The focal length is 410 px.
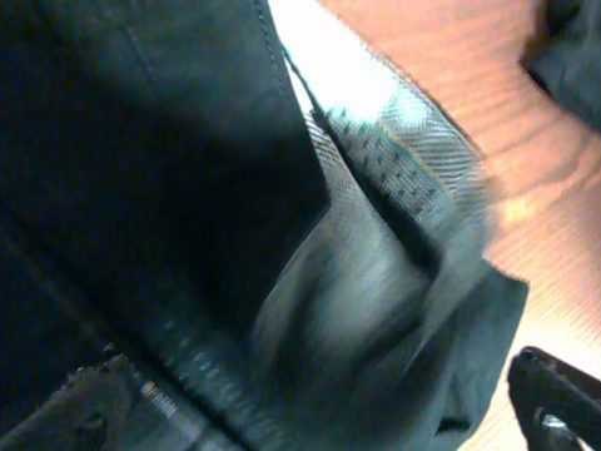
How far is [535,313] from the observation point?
24.8 cm

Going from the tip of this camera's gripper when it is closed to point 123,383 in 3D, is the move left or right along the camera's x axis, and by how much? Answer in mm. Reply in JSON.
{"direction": "left", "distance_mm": 45}

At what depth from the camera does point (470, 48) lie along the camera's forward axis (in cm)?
25.2

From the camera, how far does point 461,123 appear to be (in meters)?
0.240

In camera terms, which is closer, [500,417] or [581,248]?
[500,417]

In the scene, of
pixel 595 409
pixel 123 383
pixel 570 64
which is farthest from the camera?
pixel 570 64

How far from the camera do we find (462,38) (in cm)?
25.0

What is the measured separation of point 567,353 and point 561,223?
0.087 meters

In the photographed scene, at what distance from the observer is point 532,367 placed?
0.273ft

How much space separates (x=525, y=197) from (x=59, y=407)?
0.269m

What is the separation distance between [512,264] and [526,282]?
0.014m

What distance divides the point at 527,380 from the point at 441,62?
207 millimetres

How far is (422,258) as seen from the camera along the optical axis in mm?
184

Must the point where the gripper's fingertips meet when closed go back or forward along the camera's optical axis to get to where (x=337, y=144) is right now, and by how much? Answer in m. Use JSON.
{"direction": "forward", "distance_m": 0.083}

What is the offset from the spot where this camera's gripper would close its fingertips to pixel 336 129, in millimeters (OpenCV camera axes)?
(11, -76, 82)

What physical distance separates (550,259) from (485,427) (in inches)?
4.61

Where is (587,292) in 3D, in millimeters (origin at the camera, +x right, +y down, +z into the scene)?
(202, 47, 273)

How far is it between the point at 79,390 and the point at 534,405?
9.1 centimetres

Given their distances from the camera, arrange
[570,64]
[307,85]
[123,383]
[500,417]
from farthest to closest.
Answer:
[570,64] > [500,417] > [307,85] > [123,383]

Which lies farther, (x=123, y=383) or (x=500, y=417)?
(x=500, y=417)

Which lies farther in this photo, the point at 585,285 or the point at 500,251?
the point at 585,285

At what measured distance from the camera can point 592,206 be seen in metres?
0.286

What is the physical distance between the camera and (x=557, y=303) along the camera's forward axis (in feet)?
0.847

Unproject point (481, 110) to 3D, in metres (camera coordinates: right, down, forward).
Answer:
(0.114, -0.072, 0.249)

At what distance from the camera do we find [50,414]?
0.071m

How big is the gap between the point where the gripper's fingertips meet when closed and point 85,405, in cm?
4.8

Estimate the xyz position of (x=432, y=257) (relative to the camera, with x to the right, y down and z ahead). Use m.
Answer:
(0.061, 0.015, 0.185)
